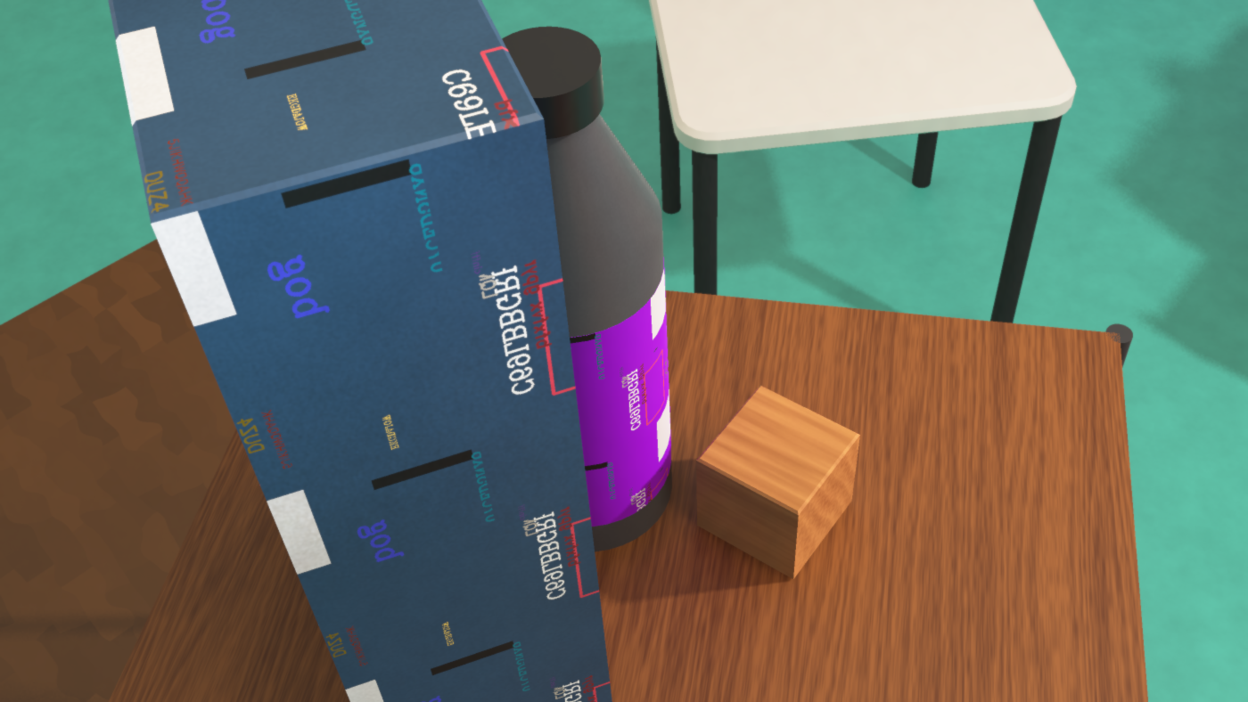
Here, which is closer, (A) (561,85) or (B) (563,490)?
(B) (563,490)

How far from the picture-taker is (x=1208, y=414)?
174.8 cm

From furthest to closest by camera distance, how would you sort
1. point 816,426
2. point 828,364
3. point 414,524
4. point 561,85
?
1. point 828,364
2. point 816,426
3. point 561,85
4. point 414,524

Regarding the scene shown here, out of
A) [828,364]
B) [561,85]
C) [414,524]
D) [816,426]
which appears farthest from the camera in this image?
[828,364]

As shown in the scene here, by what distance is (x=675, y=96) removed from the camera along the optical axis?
149.9 centimetres

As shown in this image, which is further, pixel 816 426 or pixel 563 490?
pixel 816 426

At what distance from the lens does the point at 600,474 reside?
1.409 feet

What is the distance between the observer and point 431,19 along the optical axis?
210 mm

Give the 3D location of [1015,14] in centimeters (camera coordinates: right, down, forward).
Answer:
(44.9, -38.6, 156.7)

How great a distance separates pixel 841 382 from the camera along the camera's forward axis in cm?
50.5

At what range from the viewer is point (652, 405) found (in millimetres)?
423

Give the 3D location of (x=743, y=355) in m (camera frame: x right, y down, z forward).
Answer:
(0.045, 0.002, 0.517)

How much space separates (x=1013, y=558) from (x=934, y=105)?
1.09m

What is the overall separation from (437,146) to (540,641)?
0.14 m

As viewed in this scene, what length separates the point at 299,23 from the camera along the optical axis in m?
0.21

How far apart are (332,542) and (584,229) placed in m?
0.14

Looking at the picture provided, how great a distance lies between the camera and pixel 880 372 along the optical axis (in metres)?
0.51

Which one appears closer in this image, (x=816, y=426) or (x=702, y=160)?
(x=816, y=426)

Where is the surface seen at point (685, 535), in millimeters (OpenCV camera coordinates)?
(21, 63, 463)

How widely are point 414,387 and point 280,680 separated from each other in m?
0.24

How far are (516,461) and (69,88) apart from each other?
2330 millimetres

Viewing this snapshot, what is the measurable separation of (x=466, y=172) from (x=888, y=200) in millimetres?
1906

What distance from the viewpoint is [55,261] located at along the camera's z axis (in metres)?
2.05
